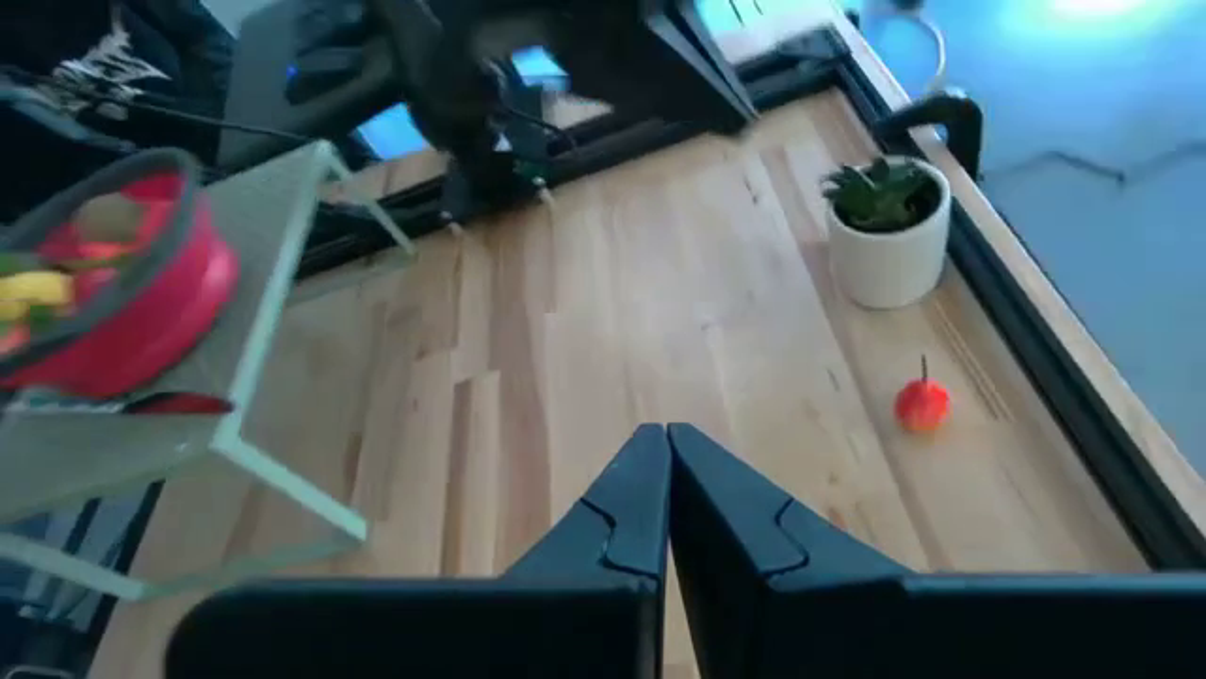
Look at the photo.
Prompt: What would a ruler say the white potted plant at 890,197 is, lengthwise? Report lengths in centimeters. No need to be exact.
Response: Around 10 centimeters long.

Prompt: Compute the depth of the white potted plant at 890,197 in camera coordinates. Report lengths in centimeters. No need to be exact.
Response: Roughly 39 centimeters from the viewpoint.

